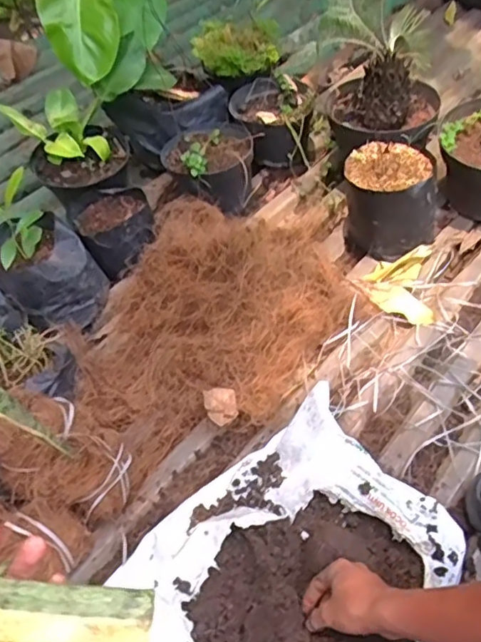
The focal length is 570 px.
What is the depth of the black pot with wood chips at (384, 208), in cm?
101.9
